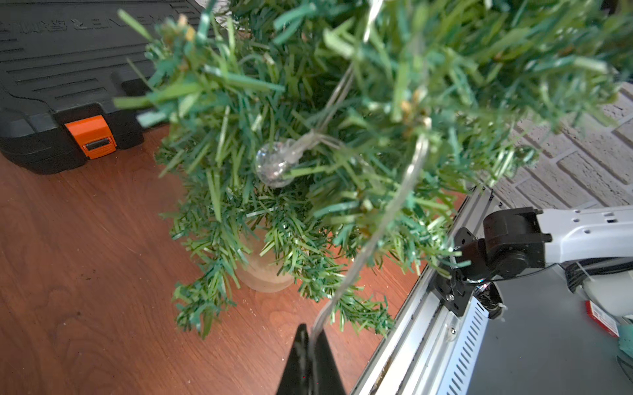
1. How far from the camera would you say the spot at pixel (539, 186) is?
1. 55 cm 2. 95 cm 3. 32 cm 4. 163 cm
1. 55 cm
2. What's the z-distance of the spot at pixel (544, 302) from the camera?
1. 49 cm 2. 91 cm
1. 49 cm
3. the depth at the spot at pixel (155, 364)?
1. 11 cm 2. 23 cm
2. 23 cm
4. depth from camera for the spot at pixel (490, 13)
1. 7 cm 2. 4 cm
1. 7 cm
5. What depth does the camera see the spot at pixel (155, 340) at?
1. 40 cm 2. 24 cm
2. 24 cm
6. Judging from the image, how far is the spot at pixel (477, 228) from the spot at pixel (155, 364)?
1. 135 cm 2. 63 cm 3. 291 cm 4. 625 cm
2. 63 cm
